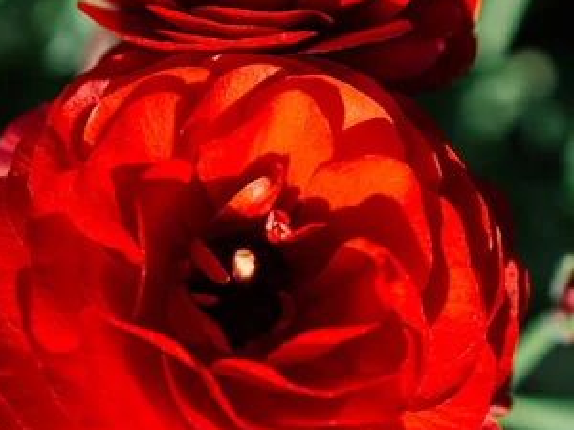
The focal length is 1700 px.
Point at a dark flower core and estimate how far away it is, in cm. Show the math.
Location: (242, 287)
Endpoints: (236, 348), (247, 232)
Apparent size = √((247 - 236)² + (348 - 232)²) = 117 px
Real size ≈ 1.7 cm
Depth = focal length · real size / apparent size = 1700 · 1.7 / 117 = 24.7 cm
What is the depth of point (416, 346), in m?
0.217
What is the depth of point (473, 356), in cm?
21.6
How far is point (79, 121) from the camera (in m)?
0.221
